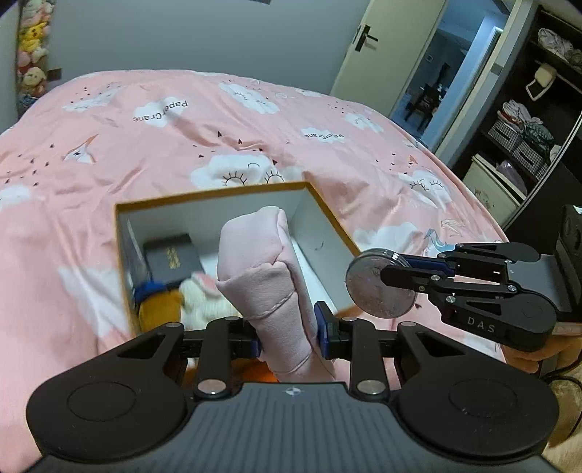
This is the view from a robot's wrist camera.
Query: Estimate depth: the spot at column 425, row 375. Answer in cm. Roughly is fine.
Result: ~6 cm
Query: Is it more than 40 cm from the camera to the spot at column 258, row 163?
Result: yes
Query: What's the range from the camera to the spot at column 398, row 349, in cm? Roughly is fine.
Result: ~9 cm
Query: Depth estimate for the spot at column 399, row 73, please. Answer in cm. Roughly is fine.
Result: ~155 cm
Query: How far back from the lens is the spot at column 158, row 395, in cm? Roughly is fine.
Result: ~5 cm
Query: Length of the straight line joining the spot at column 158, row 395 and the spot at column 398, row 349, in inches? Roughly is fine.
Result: ~3 in
